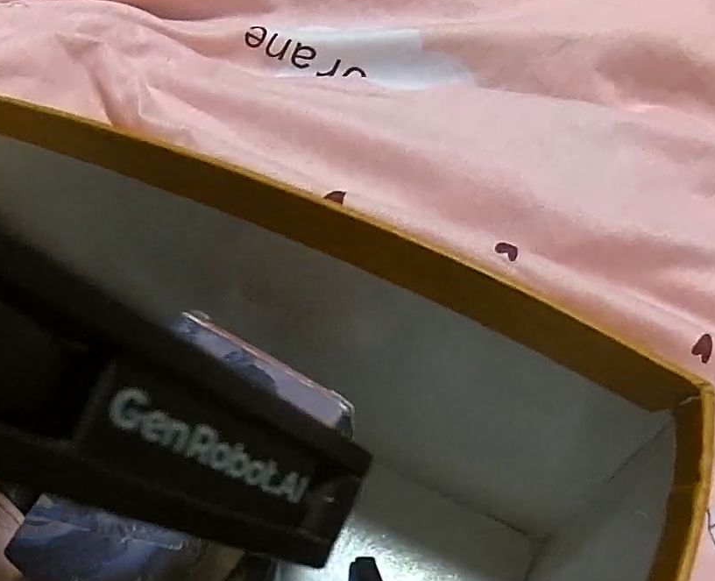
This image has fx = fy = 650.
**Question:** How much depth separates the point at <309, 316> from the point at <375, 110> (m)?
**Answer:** 0.153

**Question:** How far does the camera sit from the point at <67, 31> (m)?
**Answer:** 0.321

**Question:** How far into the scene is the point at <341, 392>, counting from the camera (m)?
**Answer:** 0.203

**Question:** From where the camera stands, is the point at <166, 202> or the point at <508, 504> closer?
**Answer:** point at <166, 202>

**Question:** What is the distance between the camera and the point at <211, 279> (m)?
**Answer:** 0.190

